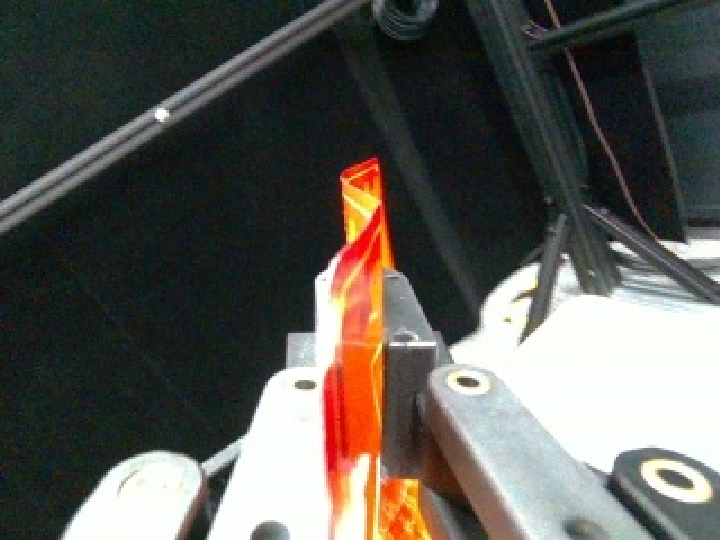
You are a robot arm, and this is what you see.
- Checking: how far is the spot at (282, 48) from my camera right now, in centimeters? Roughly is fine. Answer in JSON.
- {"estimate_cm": 100}
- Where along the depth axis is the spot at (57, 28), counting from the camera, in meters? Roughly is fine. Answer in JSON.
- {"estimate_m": 0.84}
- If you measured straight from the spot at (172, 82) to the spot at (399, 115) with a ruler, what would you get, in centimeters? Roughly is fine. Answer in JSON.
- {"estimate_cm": 54}
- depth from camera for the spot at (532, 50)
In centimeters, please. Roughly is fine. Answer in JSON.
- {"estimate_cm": 116}
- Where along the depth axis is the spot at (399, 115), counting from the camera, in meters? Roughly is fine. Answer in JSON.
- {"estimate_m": 1.22}
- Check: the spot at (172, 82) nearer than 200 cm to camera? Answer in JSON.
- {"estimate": true}
